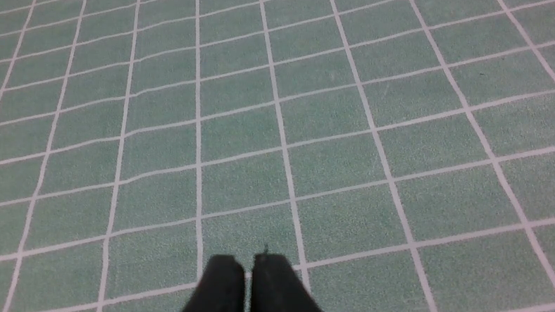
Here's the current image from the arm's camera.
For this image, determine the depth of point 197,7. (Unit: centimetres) Close to 45.5 centimetres.
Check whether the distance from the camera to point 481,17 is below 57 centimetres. yes
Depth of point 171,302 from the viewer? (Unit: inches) Looks like 10.9 inches.
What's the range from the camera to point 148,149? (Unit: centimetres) Point 148,149 sits about 35.2 centimetres away.
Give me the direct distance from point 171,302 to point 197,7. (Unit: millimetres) Approximately 247 millimetres.
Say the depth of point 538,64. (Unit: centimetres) It's 35.2 centimetres away.
